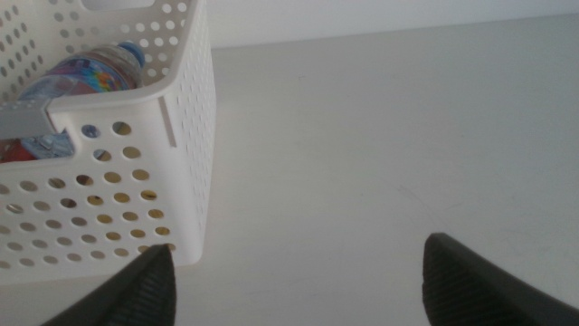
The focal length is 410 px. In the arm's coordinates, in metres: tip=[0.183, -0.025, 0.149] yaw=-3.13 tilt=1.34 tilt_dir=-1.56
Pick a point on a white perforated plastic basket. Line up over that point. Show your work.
White perforated plastic basket: pixel (135, 144)
Where the gripper would land: below the image
Offset right in the image: about -0.081 m
Offset up in the image: about 0.095 m
Image right, in the arm's axes = (cos(yaw), sin(yaw)) = (cos(-3.13), sin(-3.13)) = (-1.000, -0.012)
Image up, in the arm's axes = (-sin(yaw), cos(yaw)) = (0.012, -1.000)
Move = offset right * image right + offset up * image up = -0.081 * (-1.000, -0.012) + 0.095 * (0.012, -1.000) = (0.082, -0.094) m
New position = tip + move = (0.183, -0.025) + (0.082, -0.094) = (0.265, -0.119) m
Distance to move = sqrt(0.082^2 + (-0.094)^2) = 0.125 m
Lined up before the move (within 0.02 m)? 0.125 >= 0.02, so no
